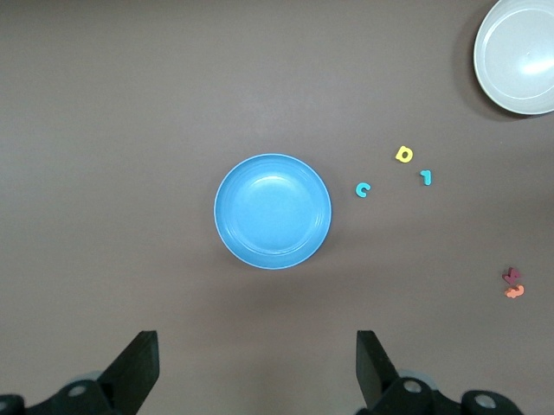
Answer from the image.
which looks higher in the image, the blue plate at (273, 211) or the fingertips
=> the blue plate at (273, 211)
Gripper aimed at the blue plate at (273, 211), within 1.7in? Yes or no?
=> yes
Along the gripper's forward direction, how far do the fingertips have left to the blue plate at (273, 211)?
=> around 42.4cm
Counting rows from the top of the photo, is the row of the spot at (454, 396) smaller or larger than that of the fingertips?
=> larger
